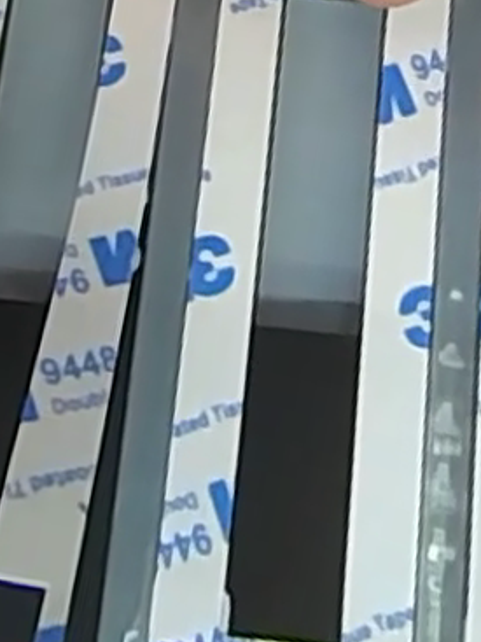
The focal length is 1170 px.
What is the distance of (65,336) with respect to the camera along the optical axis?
0.117 metres

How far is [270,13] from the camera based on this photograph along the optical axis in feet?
0.447

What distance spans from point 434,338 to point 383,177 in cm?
1.9

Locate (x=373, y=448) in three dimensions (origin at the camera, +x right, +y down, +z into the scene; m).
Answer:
(0.014, 0.014, 0.131)

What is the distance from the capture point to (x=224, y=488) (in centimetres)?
13.0

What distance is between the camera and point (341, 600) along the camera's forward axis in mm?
129

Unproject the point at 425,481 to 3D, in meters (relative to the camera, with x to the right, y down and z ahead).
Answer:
(0.020, 0.017, 0.131)

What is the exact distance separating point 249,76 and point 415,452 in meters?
0.046

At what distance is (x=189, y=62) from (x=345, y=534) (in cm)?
5.6

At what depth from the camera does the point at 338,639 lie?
0.129 meters

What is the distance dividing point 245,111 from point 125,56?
0.051 ft

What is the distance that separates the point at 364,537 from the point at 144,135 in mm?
50

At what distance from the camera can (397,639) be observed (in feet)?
0.422

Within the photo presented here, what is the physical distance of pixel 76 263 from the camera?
12.3cm

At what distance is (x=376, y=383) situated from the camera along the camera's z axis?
0.132 metres

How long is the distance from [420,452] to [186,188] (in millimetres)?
39

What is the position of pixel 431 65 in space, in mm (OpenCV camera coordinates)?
(23, -30, 135)

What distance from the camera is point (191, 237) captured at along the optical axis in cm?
13.3
